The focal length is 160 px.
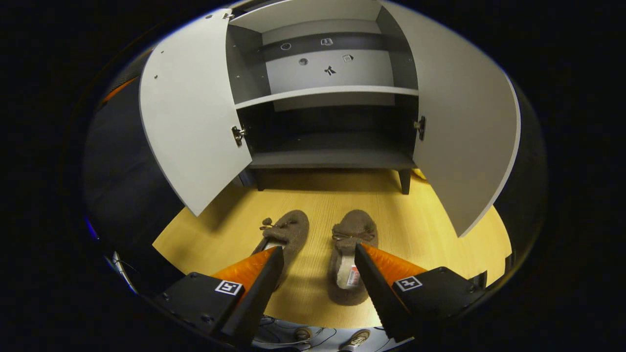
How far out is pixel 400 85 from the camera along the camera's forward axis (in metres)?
0.368

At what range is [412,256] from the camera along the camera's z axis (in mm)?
233

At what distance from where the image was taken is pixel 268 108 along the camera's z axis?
1.703ft

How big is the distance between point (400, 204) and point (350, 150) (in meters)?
0.212

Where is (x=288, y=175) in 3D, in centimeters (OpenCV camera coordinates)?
(-9.2, -1.7, 54.8)

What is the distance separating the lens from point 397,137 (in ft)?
1.512

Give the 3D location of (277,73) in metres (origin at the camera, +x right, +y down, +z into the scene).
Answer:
(-0.150, -0.495, 0.482)

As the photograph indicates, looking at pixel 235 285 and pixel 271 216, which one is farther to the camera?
pixel 271 216

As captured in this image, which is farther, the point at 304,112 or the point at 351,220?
the point at 304,112

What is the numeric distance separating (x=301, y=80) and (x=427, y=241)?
0.711 m

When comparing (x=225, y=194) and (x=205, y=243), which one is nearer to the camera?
(x=205, y=243)

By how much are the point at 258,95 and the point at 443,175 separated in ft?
1.973

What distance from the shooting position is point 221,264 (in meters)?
0.262

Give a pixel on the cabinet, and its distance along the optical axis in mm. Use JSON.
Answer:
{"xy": [332, 159], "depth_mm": 374}

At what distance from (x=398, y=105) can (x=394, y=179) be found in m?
0.288

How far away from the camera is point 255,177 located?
0.503 metres

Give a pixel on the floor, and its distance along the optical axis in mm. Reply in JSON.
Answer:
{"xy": [420, 229], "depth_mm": 283}

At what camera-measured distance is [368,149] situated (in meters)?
0.398

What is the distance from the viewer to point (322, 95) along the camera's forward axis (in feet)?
1.693
